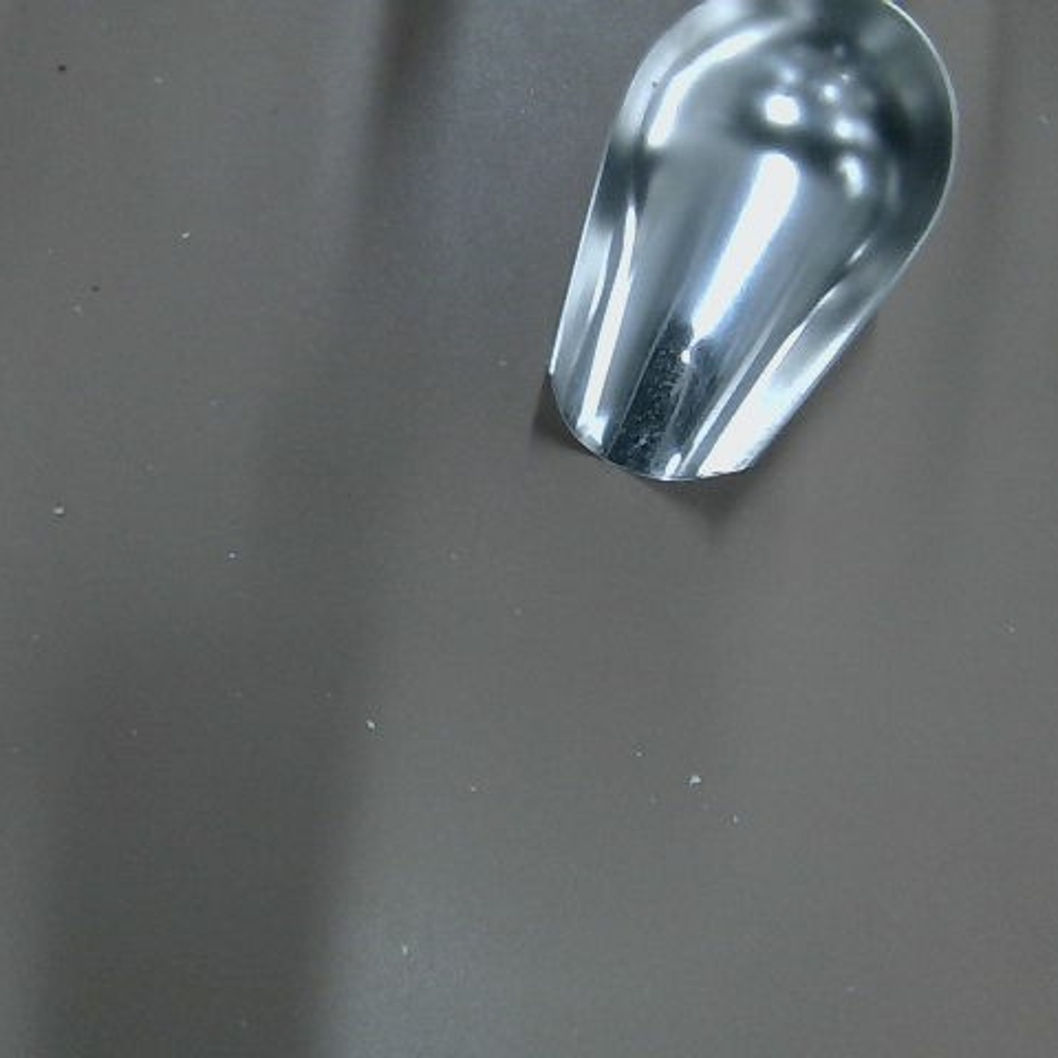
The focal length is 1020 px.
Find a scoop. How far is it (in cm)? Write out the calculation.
Location: (754, 245)
Endpoints: (596, 181), (895, 281)
Size in pixels = √((895 − 596)² + (281 − 181)²) = 315 px
Real size ≈ 9.3 cm
Distance from the camera = focal length × real size / size in pixels = 1020 × 9.3 / 315 = 30.1 cm
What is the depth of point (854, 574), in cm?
32.7
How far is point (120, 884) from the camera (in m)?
0.314
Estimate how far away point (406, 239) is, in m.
0.329
